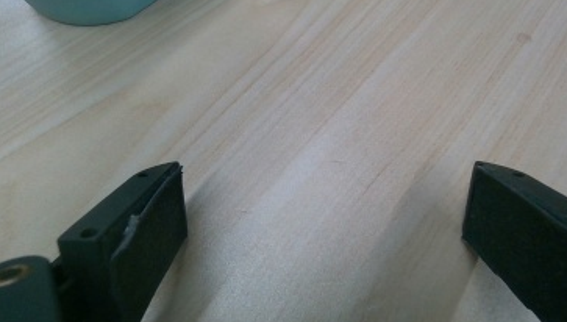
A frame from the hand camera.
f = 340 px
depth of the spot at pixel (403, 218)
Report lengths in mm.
104 mm
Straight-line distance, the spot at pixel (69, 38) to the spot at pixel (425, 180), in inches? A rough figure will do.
6 in
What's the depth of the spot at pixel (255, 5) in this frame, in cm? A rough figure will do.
15 cm
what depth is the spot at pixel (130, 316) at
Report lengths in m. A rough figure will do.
0.07 m
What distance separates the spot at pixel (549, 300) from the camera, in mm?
64 mm
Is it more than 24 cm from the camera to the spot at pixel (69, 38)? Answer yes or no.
no
